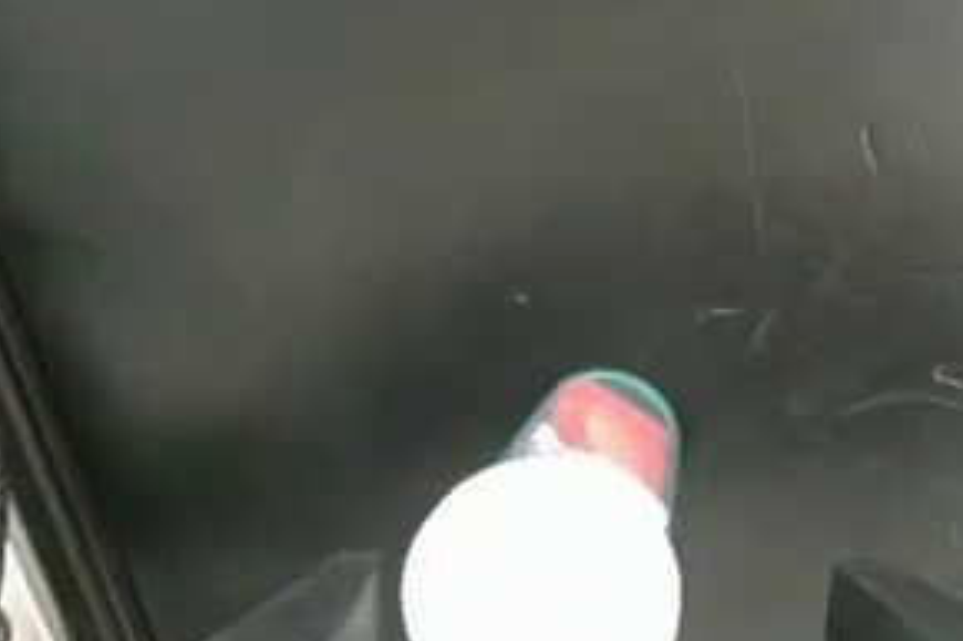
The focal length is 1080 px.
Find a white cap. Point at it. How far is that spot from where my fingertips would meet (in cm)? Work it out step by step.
Where the fingertips would meet: pixel (613, 599), depth ≈ 11.0 cm
White cap: pixel (539, 572), depth ≈ 10.8 cm
Forward = object depth − fingertip depth = 10.8 − 11.0 = -0.2 cm
Right of the fingertips ≈ -0.8 cm
Down from the fingertips ≈ -0.3 cm
Total distance = √(forward² + right² + down²) = √((-0.2)² + (-0.8)² + (-0.3)²) = 0.9 cm
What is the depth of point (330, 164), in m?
0.167
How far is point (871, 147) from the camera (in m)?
0.151
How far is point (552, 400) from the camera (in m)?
0.156
